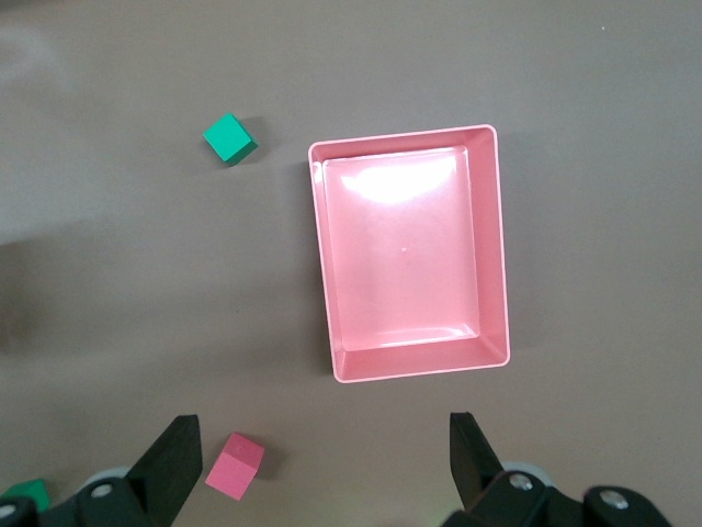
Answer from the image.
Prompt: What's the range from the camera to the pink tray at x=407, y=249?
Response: about 649 mm

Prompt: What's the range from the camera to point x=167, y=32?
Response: about 609 mm

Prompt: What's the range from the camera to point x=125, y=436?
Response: about 690 mm

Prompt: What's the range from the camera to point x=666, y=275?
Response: about 654 mm

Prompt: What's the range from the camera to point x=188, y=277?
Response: about 656 mm

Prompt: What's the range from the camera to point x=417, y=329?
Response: about 666 mm

